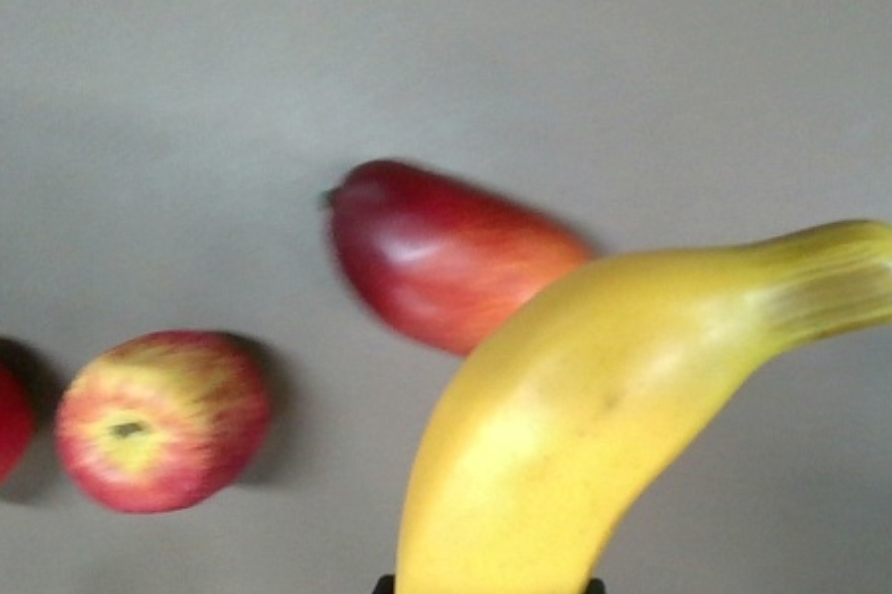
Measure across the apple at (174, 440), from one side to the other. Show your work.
Physical size: about 6.9 cm
Opposite edges: (125, 342), (204, 500)
Apparent size = sqrt((204 - 125)^2 + (500 - 342)^2) = 177 px
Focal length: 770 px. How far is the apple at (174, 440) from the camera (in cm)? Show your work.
Depth = focal length * physical size / apparent size = 770 * 6.9 / 177 = 30.0 cm
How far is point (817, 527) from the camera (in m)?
0.331
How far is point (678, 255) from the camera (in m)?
0.126
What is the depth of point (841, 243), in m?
0.121
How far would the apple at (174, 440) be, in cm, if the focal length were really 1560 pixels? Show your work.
Depth = focal length * physical size / apparent size = 1560 * 6.9 / 177 = 60.8 cm
